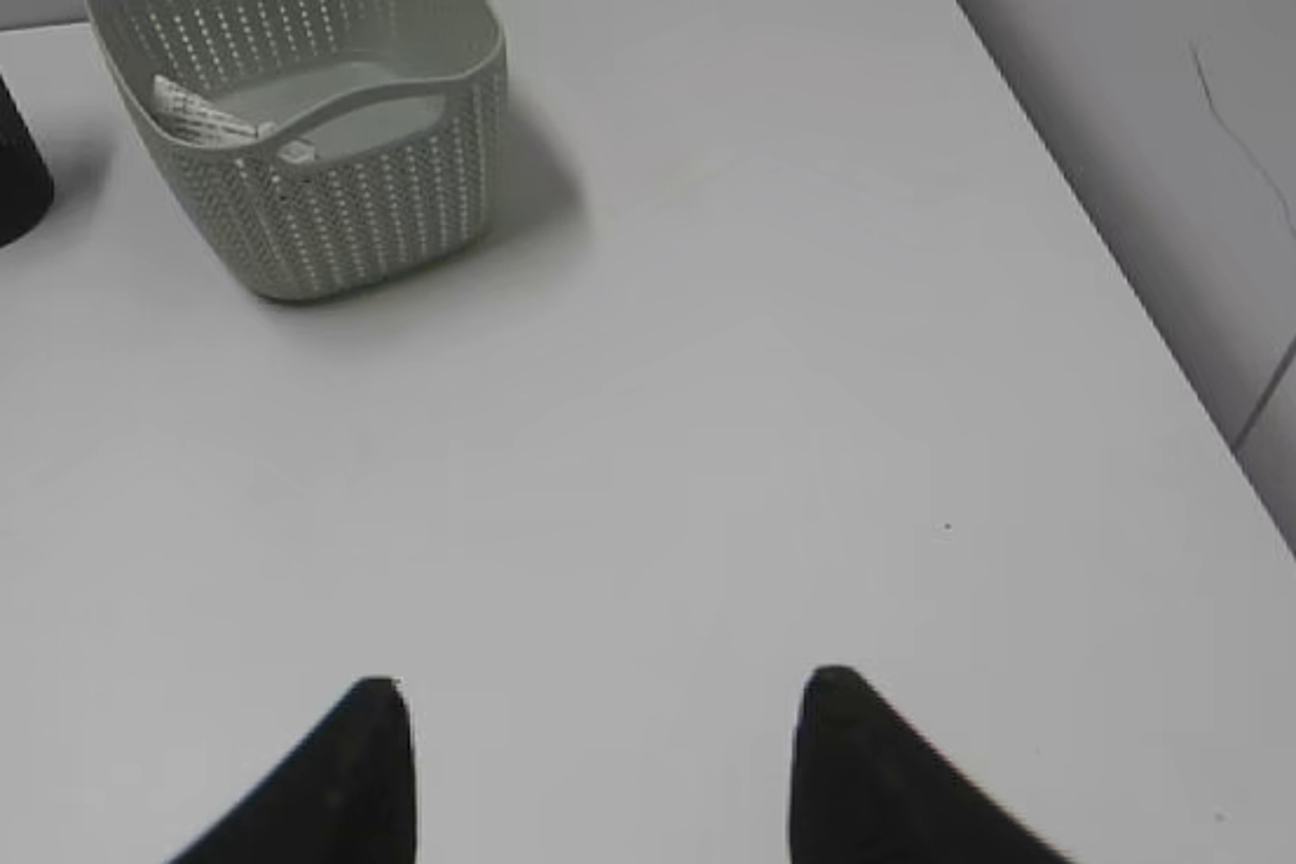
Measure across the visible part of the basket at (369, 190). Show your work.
True size ≈ 13.6 cm
Opposite edges: (148, 152), (498, 152)
Apparent size = 498 − 148 = 350 px
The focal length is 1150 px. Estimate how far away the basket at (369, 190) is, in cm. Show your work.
Depth = focal length × true size ÷ apparent size = 1150 × 13.6 ÷ 350 = 44.7 cm
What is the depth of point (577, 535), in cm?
41.4
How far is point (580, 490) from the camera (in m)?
0.43
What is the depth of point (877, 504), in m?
0.41
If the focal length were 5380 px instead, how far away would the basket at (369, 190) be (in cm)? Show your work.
Depth = focal length × true size ÷ apparent size = 5380 × 13.6 ÷ 350 = 209.1 cm
